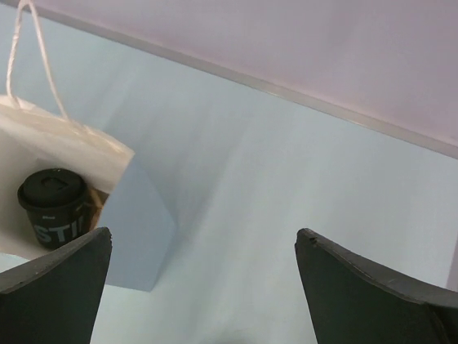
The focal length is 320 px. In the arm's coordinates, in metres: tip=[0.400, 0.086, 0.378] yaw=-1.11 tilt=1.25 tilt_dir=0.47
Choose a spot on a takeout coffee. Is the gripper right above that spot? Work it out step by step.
Takeout coffee: pixel (55, 206)
Where the gripper would land: (217, 294)
Gap right in the image ≈ -0.211 m
Gap up in the image ≈ 0.104 m
Image right, in the arm's axes = (cos(yaw), sin(yaw)) = (cos(-1.11), sin(-1.11)) = (0.445, -0.896)
Image up, in the arm's axes = (-sin(yaw), cos(yaw)) = (0.896, 0.445)
Move = gap right * image right + gap up * image up = -0.211 * (0.445, -0.896) + 0.104 * (0.896, 0.445) = (-0.001, 0.235) m
New position = tip + move = (0.400, 0.086) + (-0.001, 0.235) = (0.399, 0.321) m
Distance to move = sqrt((-0.001)^2 + 0.235^2) = 0.235 m
Lined up (within 0.02 m)? 0.235 >= 0.02, so no
